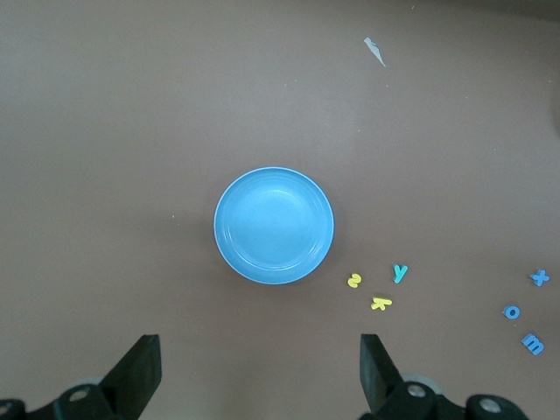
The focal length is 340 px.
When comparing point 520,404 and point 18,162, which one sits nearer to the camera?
point 18,162

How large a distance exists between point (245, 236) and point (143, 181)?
196mm

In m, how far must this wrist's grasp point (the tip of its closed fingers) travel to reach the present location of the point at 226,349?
0.496

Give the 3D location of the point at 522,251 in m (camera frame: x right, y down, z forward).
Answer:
(0.428, 0.067, 0.599)

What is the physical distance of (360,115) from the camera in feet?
1.837

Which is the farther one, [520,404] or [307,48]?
[520,404]

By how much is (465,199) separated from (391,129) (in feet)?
0.592

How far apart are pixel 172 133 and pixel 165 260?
0.217 meters

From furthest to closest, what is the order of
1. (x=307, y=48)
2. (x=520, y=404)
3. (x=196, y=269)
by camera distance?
(x=520, y=404), (x=196, y=269), (x=307, y=48)

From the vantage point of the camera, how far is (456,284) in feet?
1.986

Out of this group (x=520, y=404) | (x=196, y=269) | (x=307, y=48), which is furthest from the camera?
(x=520, y=404)

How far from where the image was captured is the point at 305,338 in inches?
24.20

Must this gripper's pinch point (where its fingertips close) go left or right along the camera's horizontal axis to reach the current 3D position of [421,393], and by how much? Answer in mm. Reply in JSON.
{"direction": "right", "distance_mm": 52}

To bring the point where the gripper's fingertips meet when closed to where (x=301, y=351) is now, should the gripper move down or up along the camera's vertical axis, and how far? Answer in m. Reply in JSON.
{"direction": "down", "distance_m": 0.189}

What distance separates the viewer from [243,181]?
556mm

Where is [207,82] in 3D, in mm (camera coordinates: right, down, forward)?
(-121, -213, 548)

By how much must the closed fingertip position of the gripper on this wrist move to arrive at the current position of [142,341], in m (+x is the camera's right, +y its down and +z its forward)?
(-0.058, 0.000, -0.001)

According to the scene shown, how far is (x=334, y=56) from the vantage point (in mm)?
546

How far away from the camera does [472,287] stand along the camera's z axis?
0.606 m

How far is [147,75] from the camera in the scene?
545 millimetres

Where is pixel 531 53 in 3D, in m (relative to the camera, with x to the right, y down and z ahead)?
(0.409, -0.263, 0.552)

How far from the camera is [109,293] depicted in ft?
1.960

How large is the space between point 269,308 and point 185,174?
0.905 ft

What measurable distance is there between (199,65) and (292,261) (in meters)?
0.358

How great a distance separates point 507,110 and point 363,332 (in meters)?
0.455

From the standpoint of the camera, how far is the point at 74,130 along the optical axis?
55.6 centimetres

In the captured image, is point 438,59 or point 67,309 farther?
point 67,309
